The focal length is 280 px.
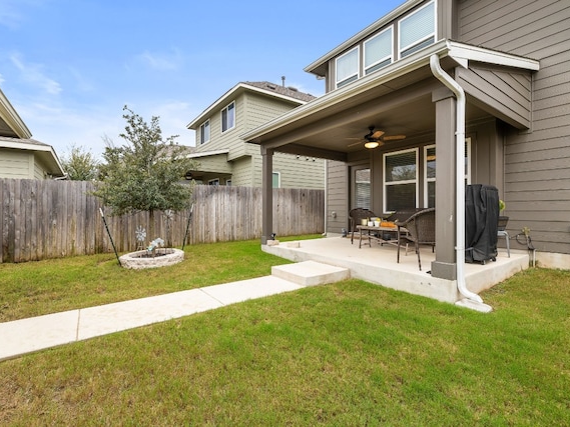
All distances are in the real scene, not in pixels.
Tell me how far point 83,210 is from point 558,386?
308 inches

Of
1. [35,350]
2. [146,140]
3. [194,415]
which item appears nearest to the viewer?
[194,415]

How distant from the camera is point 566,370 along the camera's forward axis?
207cm

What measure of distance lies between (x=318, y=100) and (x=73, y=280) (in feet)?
15.7

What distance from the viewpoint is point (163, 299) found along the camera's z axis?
338 cm

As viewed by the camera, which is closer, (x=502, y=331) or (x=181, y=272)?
(x=502, y=331)

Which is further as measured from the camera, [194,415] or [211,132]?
[211,132]

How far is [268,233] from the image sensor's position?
6.79 meters

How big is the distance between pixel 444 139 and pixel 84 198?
708 cm

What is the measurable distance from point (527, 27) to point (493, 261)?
422 cm

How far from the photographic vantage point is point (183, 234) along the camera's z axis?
764cm

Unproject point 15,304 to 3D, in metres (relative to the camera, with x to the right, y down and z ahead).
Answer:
(-3.14, 1.06, 3.19)

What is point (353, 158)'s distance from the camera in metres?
8.11

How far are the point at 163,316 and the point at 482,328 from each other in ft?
10.2

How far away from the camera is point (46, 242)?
19.2ft

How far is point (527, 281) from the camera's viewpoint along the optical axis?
4194mm

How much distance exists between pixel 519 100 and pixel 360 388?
5281mm

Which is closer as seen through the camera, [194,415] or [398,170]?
[194,415]

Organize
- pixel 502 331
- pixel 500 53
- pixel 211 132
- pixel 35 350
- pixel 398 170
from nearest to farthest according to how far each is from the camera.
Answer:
pixel 35 350, pixel 502 331, pixel 500 53, pixel 398 170, pixel 211 132

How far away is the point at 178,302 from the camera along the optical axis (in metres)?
3.28

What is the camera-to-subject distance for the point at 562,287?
3923 mm

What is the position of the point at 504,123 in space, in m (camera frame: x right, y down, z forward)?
(3.94, -1.62, 5.19)

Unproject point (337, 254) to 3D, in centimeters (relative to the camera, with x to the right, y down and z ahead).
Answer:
(94, 75, 517)
